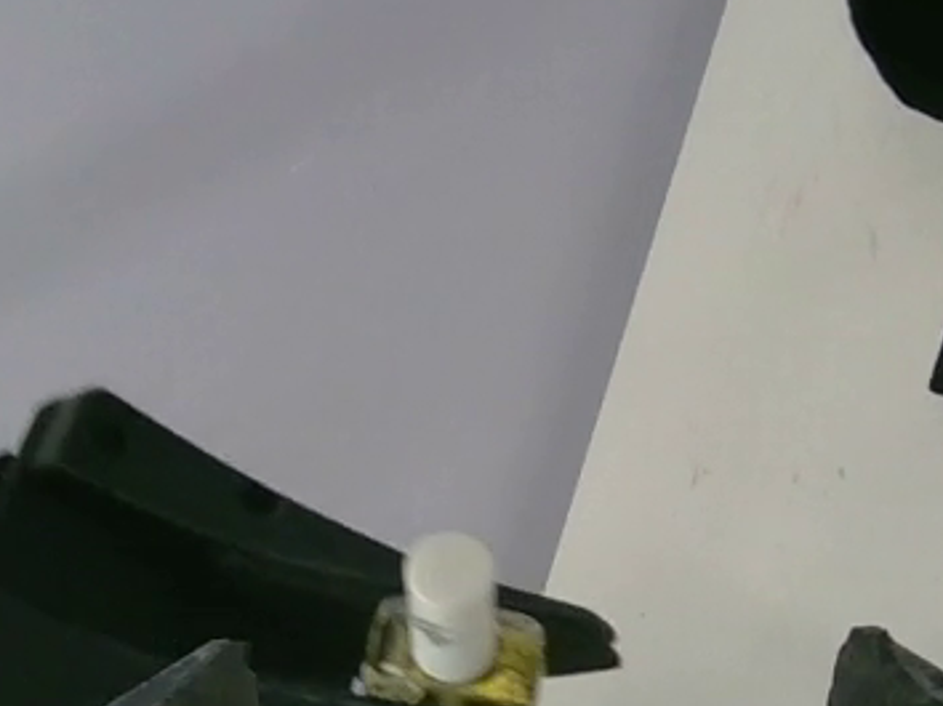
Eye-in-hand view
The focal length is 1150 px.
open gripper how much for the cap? 0.6 inches.
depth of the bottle 8.5 inches.
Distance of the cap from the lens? 8.1 inches.
